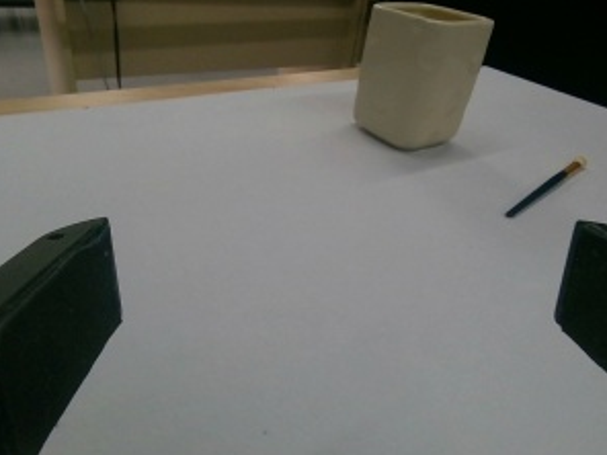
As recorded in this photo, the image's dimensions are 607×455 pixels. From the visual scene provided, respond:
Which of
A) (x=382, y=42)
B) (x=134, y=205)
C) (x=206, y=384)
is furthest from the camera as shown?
(x=382, y=42)

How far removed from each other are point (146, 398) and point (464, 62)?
339 mm

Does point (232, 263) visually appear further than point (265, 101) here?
No

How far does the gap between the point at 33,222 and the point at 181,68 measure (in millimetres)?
1519

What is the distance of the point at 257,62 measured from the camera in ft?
5.85

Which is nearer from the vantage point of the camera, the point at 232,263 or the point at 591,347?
the point at 591,347

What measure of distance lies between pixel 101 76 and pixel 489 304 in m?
1.58

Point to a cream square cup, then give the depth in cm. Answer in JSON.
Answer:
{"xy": [421, 74], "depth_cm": 35.7}

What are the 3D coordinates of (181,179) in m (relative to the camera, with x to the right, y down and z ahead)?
(-0.088, -0.035, 0.318)

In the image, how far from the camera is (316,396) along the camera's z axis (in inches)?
7.38

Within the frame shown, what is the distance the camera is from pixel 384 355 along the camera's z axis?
21.0cm

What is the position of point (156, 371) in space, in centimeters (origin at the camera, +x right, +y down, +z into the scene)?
(-6.3, 6.2, 18.7)

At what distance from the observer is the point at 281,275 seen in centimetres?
24.7

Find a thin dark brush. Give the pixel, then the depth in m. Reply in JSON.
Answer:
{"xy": [546, 187], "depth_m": 0.365}

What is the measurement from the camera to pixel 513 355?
0.22 metres

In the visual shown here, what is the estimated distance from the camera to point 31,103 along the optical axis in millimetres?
436

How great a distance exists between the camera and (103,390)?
0.18 meters

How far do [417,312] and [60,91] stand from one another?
1.74 metres

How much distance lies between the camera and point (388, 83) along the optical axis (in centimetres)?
37.8
